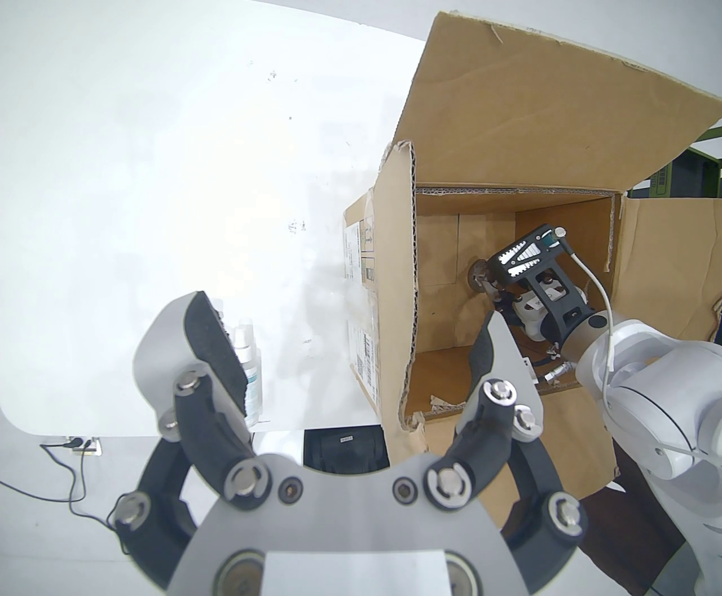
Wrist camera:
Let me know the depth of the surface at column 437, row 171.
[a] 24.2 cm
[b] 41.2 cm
a
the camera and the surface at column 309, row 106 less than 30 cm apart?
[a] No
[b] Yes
a
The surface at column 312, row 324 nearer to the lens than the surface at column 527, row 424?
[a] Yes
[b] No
b
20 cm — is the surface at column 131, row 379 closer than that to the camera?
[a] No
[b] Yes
a
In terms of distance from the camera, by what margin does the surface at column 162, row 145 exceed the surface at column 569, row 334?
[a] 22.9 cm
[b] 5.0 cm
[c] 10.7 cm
b
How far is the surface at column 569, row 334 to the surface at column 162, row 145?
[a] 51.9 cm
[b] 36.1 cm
a
